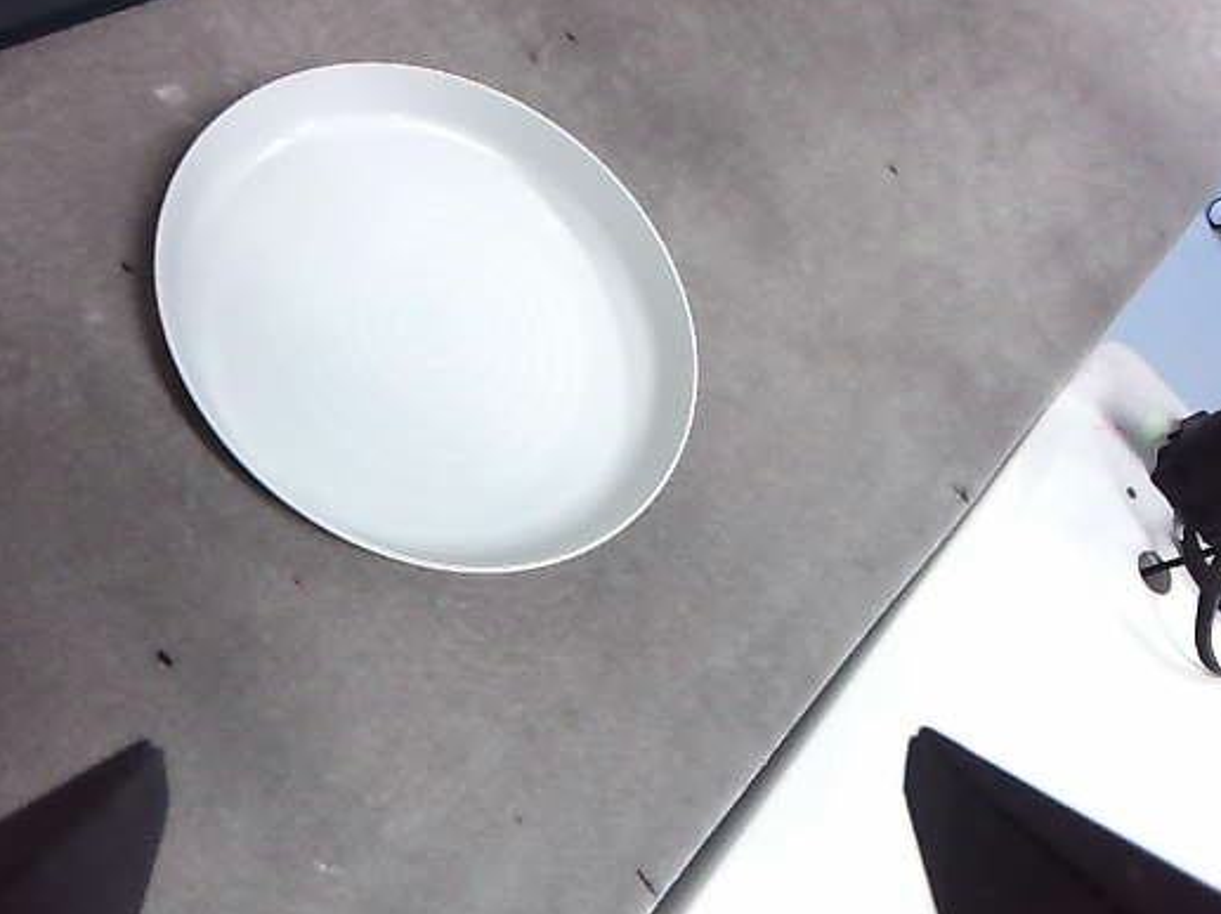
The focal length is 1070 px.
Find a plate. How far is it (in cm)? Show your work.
Location: (423, 310)
Endpoints: (185, 157), (666, 478)
Size in pixels = √((666 - 185)² + (478 - 157)²) = 578 px
True size ≈ 18.6 cm
Depth = focal length · true size / size in pixels = 1070 · 18.6 / 578 = 34.4 cm
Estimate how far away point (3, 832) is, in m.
0.098
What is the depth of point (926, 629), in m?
0.416
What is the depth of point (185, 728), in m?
0.292
